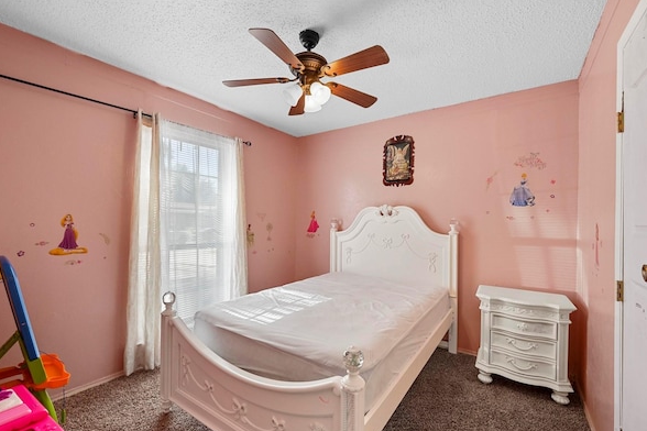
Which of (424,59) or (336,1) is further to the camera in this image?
(424,59)

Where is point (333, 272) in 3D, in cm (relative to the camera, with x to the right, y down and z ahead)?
(13, 71, 361)

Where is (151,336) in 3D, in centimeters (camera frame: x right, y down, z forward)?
(-147, 104, 246)

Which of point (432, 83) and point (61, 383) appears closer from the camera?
point (61, 383)

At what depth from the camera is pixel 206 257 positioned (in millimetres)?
3042

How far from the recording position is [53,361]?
4.95ft

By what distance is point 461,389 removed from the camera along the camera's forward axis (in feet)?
7.20

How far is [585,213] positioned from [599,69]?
0.98 meters

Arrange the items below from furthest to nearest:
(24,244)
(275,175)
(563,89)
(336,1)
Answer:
(275,175), (563,89), (24,244), (336,1)

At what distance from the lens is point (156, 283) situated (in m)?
2.50

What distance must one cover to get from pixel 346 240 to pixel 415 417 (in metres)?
2.04

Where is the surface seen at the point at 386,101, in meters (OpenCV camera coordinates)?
(0.66, -1.18, 2.99)

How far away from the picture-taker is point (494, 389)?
7.19 feet

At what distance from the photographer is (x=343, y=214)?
12.5ft

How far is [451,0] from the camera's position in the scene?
1629 millimetres

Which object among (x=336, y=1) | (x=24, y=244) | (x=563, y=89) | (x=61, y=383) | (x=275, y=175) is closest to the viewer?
(x=61, y=383)

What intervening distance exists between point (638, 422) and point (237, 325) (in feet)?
6.11

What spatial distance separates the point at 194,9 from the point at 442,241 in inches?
109

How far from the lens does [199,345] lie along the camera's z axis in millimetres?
1685

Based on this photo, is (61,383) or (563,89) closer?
(61,383)

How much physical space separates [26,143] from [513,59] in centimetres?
353

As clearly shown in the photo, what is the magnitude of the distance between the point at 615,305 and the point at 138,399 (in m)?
2.96

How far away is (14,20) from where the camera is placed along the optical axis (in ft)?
6.14
